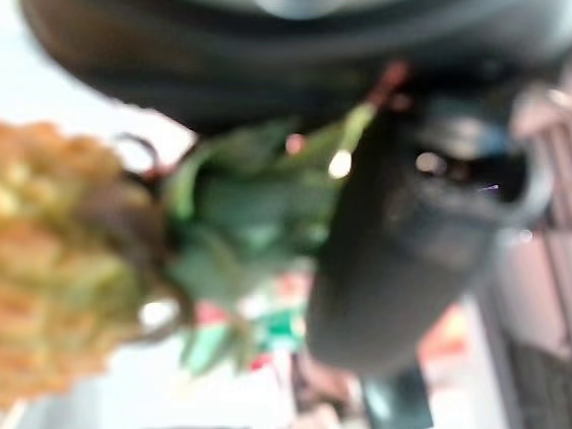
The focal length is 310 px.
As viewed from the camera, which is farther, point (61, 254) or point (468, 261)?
point (61, 254)

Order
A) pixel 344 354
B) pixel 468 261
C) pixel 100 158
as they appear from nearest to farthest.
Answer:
1. pixel 468 261
2. pixel 344 354
3. pixel 100 158

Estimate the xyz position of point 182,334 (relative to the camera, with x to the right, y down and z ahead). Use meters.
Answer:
(-0.035, 0.041, 0.104)

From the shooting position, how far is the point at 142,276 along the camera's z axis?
0.322 feet

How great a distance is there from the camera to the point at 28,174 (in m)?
0.088

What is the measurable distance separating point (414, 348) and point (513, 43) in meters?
0.057

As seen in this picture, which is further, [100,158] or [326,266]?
[100,158]

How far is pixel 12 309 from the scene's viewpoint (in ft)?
0.269

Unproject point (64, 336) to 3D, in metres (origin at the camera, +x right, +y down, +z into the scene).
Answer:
(-0.064, 0.036, 0.091)

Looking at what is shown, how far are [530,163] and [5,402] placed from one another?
0.485 feet

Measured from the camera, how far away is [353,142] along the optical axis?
66 millimetres

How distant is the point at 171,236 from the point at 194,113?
48 millimetres

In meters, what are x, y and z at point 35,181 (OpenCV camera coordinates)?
(-0.070, -0.009, 0.089)

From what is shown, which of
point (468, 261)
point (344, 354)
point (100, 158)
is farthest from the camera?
point (100, 158)

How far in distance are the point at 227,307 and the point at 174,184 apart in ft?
0.136

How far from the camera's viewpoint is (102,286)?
0.309ft

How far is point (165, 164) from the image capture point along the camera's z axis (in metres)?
0.107

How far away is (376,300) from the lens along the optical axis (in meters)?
0.059

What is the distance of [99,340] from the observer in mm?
95

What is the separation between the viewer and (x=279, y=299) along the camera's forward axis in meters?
0.099

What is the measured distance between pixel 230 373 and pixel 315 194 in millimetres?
86

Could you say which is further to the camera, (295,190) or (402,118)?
(295,190)
